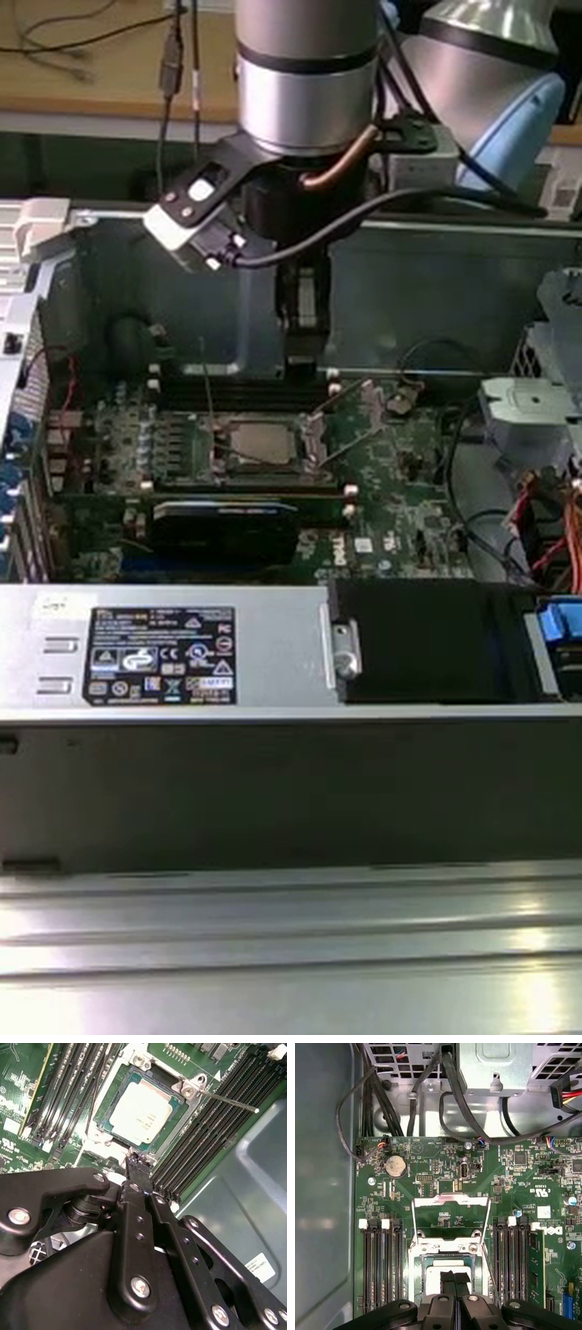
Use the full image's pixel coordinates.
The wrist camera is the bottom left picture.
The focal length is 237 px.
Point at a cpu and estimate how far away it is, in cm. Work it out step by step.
Location: (144, 1112)
Edge pixels: (125, 1138), (156, 1088)
Apparent span = √((156 − 125)² + (1138 − 1088)²) = 59 px
Actual span ≈ 4.8 cm
Depth = focal length × actual span / apparent span = 237 × 4.8 / 59 = 19.3 cm
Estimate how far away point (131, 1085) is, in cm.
18.5
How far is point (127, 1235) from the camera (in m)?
0.082
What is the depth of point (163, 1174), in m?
0.235
